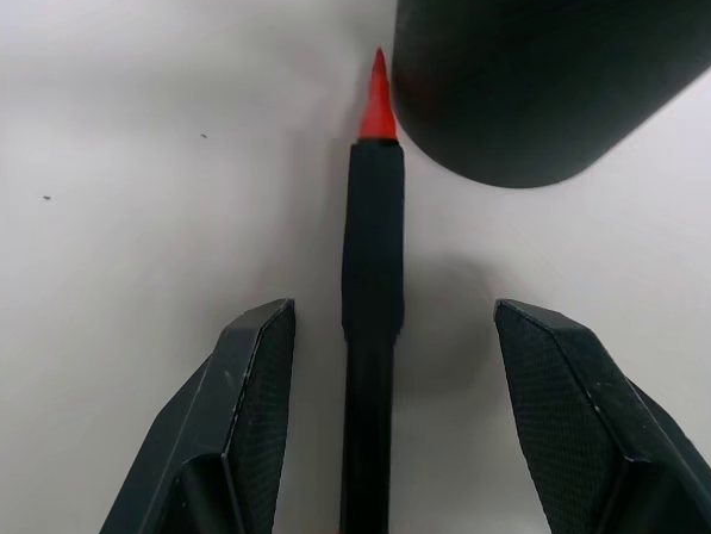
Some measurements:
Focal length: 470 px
Question: How far apart are the red marker at (x=370, y=342) and point (x=466, y=289) in real space, point to point? Use cm. Return JSON.
Answer: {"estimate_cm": 2.8}

Question: Work out how far the red marker at (x=370, y=342) is from the camera's viewpoint. Use cm. Return JSON.
Answer: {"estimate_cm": 9.1}

Question: When you look at this picture and think about how far things are from the camera, which would you say is nearer, point (x=440, y=154) or point (x=360, y=342)? Return JSON.
Answer: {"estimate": "point (x=360, y=342)"}

Question: How far apart, point to point, are point (x=360, y=342) and point (x=440, y=154)? Use cm. Return JSON.
Answer: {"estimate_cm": 5.0}

Question: Does point (x=466, y=289) lie beyond 8 cm of the camera? Return JSON.
Answer: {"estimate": true}

